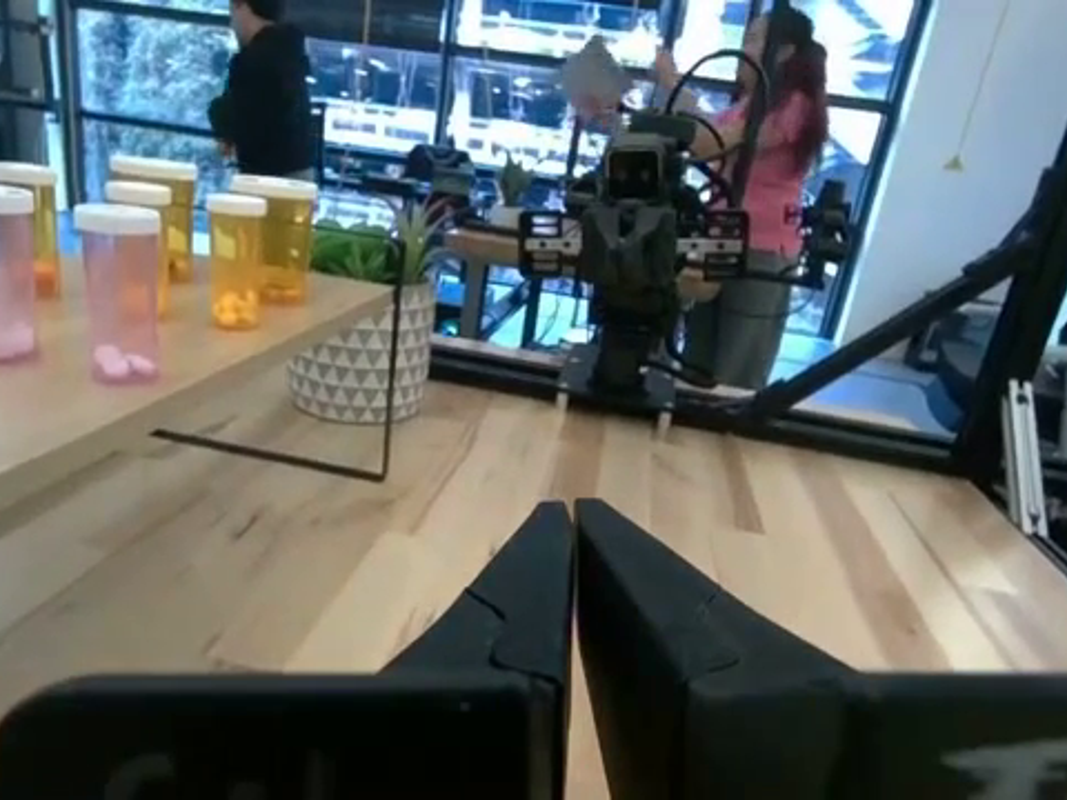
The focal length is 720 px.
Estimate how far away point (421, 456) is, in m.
0.591
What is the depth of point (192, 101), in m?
3.872
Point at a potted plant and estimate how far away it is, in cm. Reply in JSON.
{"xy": [341, 367], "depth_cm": 61.7}
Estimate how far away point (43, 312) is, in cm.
32.8
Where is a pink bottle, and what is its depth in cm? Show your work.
Pixel: (118, 230)
Endpoints: (117, 205), (117, 383)
Size in pixels = 383 - 205 = 178 px
Actual size ~ 6.2 cm
Distance = focal length * actual size / size in pixels = 720 * 6.2 / 178 = 25.1 cm
